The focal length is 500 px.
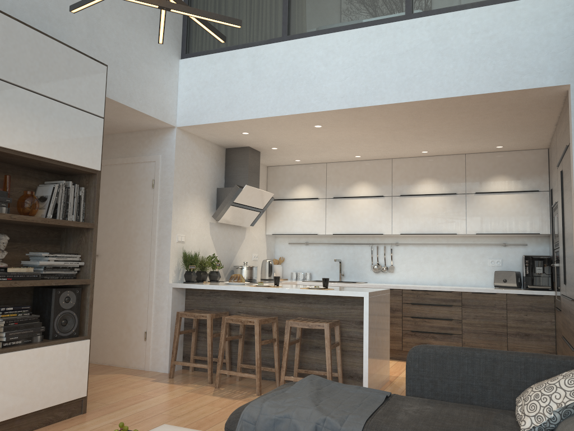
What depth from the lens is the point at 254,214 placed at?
607cm

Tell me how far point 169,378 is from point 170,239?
4.24ft

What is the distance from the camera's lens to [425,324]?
18.3 ft

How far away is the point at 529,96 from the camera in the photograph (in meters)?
3.86

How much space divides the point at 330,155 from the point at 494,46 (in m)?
2.58

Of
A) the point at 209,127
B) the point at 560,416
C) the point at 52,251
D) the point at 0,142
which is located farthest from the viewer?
the point at 209,127

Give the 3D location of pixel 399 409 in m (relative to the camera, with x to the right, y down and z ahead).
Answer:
(0.51, 0.88, 2.25)

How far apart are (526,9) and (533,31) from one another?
19cm

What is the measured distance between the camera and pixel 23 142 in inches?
119

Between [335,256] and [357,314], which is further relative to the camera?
[335,256]

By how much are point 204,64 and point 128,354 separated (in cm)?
297

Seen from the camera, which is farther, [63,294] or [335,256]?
[335,256]

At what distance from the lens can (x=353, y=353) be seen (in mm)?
4255

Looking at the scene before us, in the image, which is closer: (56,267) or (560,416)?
(560,416)

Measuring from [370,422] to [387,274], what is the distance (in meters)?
4.42

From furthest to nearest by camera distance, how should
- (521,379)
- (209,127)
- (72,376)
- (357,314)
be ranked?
(209,127) > (357,314) > (72,376) > (521,379)

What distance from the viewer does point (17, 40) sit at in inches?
117

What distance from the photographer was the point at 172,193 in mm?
4919

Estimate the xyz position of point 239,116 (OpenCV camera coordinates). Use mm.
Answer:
(-453, -935, 4696)

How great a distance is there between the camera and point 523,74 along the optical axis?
372cm

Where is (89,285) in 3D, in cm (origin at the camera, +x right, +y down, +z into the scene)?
(-139, 49, 350)

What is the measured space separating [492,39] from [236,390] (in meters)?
3.47

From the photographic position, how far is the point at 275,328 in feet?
14.2
